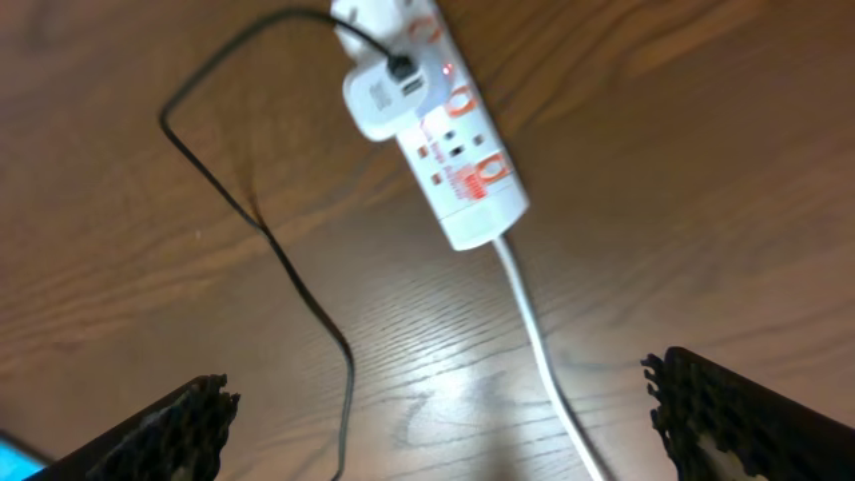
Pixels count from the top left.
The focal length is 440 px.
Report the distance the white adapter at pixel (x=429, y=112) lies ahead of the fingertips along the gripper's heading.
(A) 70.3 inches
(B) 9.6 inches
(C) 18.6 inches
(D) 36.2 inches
B
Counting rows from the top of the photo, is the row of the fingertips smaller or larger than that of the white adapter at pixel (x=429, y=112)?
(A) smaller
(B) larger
B
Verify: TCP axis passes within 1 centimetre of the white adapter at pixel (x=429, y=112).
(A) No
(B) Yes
A
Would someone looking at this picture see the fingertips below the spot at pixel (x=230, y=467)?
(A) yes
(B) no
B
